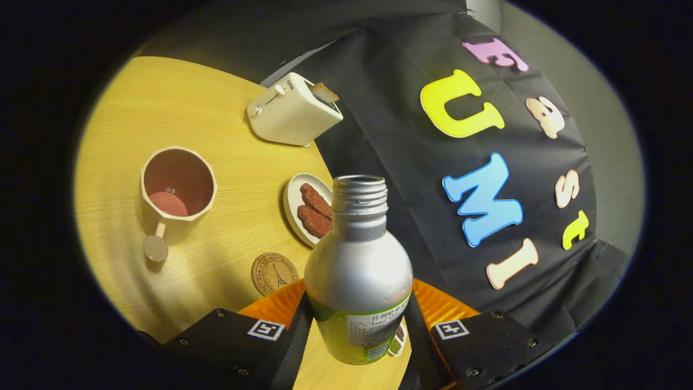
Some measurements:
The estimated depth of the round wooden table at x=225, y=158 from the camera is 321 millimetres.
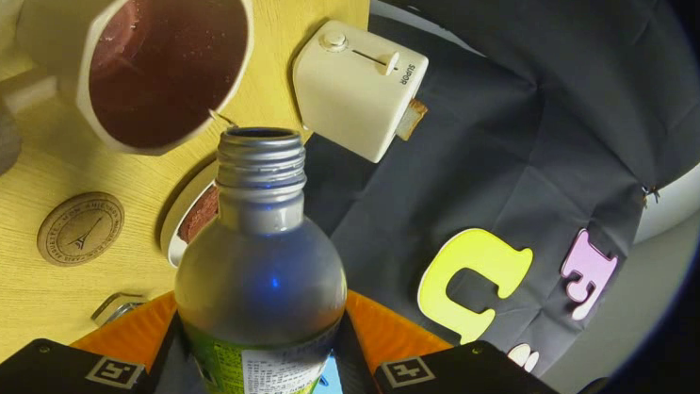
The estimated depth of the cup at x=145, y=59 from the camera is 126 millimetres.
